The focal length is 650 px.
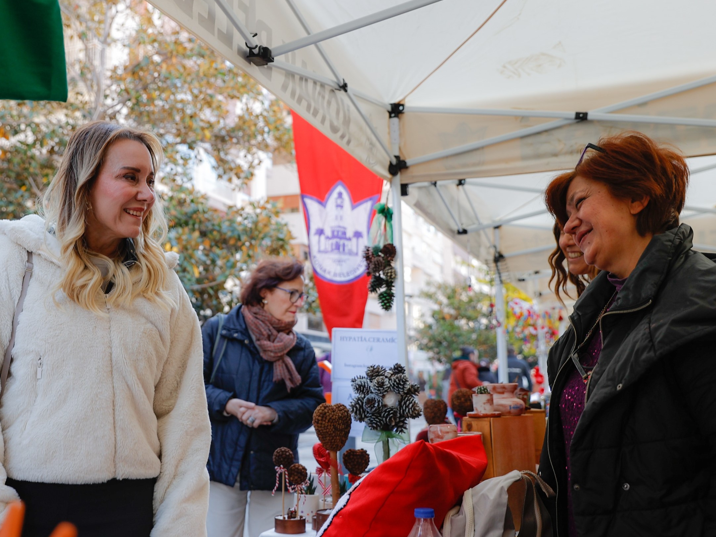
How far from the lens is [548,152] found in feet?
13.0

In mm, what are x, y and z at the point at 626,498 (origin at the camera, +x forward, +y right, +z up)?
(1556, 637, -547)

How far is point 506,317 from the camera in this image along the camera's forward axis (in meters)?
8.04

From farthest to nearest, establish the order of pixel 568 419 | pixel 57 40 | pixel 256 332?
pixel 256 332 → pixel 568 419 → pixel 57 40

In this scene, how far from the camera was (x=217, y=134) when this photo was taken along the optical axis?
9429 millimetres

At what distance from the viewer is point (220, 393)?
11.2 feet

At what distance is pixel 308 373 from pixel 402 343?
68cm

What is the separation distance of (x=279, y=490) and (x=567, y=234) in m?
2.09

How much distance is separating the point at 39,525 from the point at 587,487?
135 centimetres

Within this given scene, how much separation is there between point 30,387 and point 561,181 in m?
1.66

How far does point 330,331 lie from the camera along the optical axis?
4419 mm

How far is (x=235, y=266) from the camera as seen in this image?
8.81 meters

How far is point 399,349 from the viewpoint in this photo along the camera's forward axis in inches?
161

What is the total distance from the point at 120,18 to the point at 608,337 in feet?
31.2

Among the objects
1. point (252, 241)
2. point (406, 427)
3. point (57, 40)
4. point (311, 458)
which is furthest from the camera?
point (311, 458)

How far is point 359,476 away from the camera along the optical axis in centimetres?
267

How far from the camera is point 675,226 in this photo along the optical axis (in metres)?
1.84

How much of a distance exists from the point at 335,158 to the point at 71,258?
287cm

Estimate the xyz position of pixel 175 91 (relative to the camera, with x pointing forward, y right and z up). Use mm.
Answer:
(8723, -2473, 2394)

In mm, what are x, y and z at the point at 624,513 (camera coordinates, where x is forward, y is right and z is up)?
(1554, 632, -582)

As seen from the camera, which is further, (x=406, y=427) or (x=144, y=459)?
(x=406, y=427)

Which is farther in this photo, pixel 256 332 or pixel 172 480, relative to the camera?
pixel 256 332
